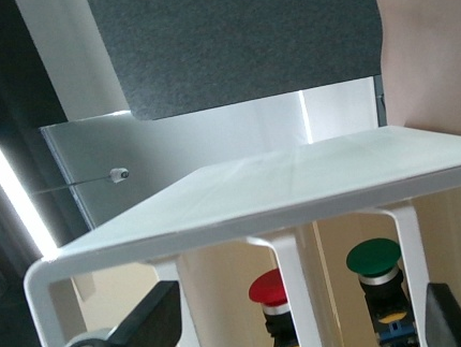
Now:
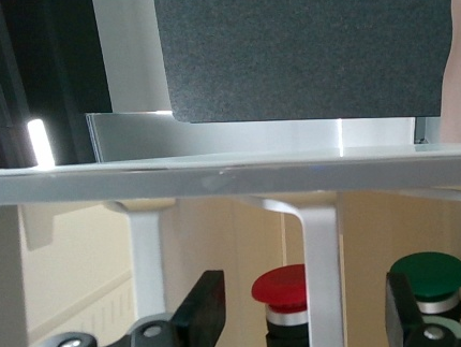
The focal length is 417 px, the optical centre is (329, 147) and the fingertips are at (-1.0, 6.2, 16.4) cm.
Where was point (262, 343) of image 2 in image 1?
[263, 329]
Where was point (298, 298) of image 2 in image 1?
[282, 295]
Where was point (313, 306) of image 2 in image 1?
[291, 301]
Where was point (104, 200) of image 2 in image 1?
[136, 262]
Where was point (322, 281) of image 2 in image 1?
[294, 284]
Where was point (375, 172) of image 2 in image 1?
[316, 210]
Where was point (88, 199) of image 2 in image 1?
[125, 264]
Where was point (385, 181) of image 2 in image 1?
[324, 214]
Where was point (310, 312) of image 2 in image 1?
[290, 305]
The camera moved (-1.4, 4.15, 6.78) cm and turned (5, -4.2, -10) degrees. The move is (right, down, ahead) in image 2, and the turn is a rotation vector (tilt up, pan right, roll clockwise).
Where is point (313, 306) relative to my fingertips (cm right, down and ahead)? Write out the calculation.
Match in image 1: (291, 301)
Lens distortion: small
With the camera's turn undone = (291, 301) rotated by (-5, 4.2, 10) degrees = (291, 336)
Disparity in y = 336 − 306 = 30 px
Pixels from centre = 336 − 147 = 189 px
Depth = (focal length × move down − pixels from centre × move ahead) / disparity = (417 × 4.15 − 189 × 6.78) / 30 = (1730.55 − 1281.42) / 30 = 449.13 / 30 = 15.0 cm
Right of the camera = (x − centre x) × depth / focal length = (313 − 329) × 15.0 / 417 = -0.6 cm
Down from the camera = (y − centre y) × depth / focal length = (306 − 147) × 15.0 / 417 = 5.7 cm
Offset = (right, down, depth) − fingertips = (-0.6, 5.7, 15.0) − (-1.0, 6.2, 16.4) = (0.4, -0.5, -1.4) cm
Between the fingers? yes
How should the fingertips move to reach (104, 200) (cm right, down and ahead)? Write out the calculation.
Match in image 1: (136, 262)
Lens distortion: small
With the camera's turn undone = (136, 262) rotated by (-5, 4.2, 10) degrees = (148, 265)
Disparity in y = 265 − 200 = 65 px
Pixels from centre = 265 − 147 = 118 px
Depth = (focal length × move down − pixels from centre × move ahead) / disparity = (417 × 4.15 − 118 × 6.78) / 65 = (1730.55 − 800.04) / 65 = 930.51 / 65 = 14.3 cm
Right of the camera = (x − centre x) × depth / focal length = (104 − 329) × 14.3 / 417 = -7.7 cm
Down from the camera = (y − centre y) × depth / focal length = (200 − 147) × 14.3 / 417 = 1.8 cm
Offset = (right, down, depth) − fingertips = (-7.7, 1.8, 14.3) − (-1.0, 6.2, 16.4) = (-6.7, -4.4, -2.1) cm
Between the fingers? no
